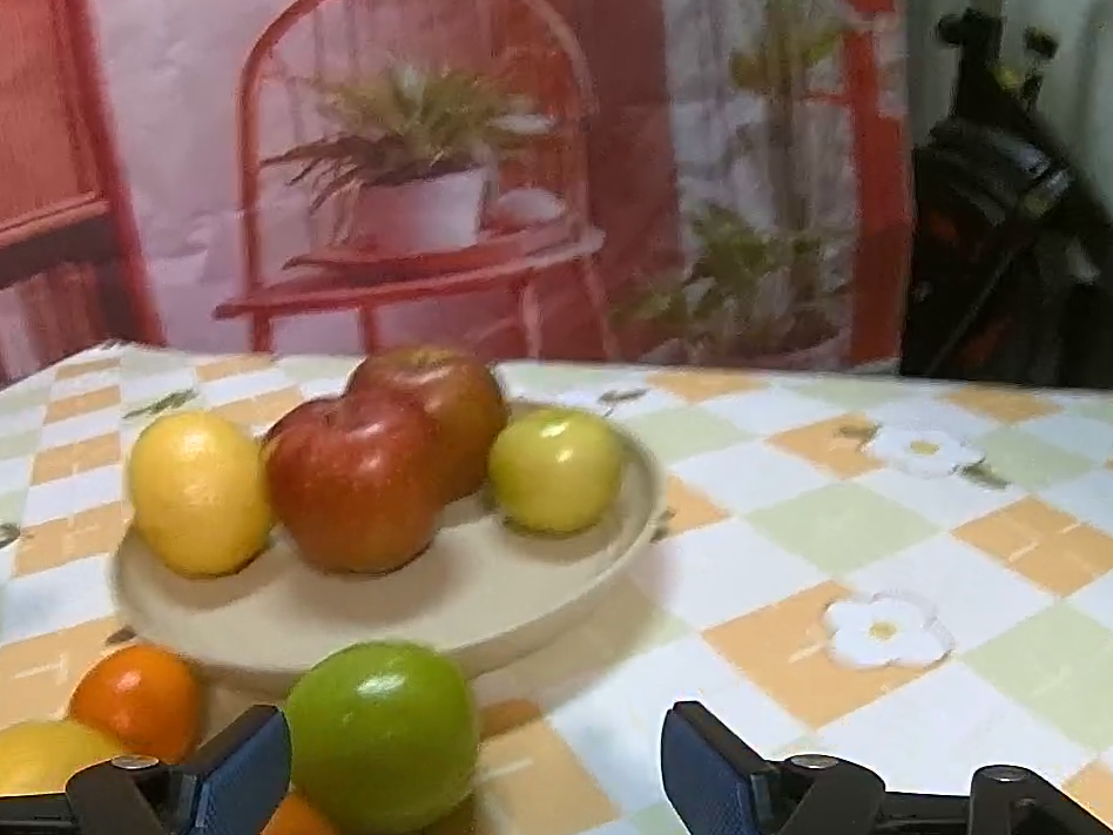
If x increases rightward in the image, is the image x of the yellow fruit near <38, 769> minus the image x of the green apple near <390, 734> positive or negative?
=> Negative.
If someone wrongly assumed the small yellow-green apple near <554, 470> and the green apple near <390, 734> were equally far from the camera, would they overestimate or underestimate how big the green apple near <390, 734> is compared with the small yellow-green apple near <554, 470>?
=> Overestimate.
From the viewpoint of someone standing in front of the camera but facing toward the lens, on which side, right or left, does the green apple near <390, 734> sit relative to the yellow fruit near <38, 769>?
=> Left.
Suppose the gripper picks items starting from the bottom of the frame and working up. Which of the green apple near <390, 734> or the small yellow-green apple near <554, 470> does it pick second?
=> The small yellow-green apple.
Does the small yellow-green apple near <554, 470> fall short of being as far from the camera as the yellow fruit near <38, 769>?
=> No.
